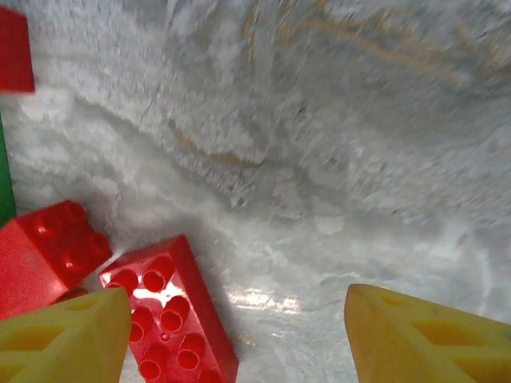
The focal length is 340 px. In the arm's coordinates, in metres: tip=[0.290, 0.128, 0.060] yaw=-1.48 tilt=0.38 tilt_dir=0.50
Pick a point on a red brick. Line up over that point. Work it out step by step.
Red brick: pixel (173, 314)
Where the gripper would land: (254, 251)
Gap right in the picture ≈ -0.029 m
Gap up in the picture ≈ -0.020 m
Picture right, in the arm's axes = (cos(yaw), sin(yaw)) = (cos(-1.48), sin(-1.48)) = (0.091, -0.996)
Picture up, in the arm's axes = (-sin(yaw), cos(yaw)) = (0.996, 0.091)
Move = gap right × picture right + gap up × picture up = -0.029 × (0.091, -0.996) + (-0.020) × (0.996, 0.091) = (-0.023, 0.027) m
New position = tip + move = (0.290, 0.128) + (-0.023, 0.027) = (0.267, 0.155) m
Length of the move = √((-0.023)² + 0.027²) = 0.035 m
Lined up before moving (within 0.02 m)? 0.035 ≥ 0.02, so no
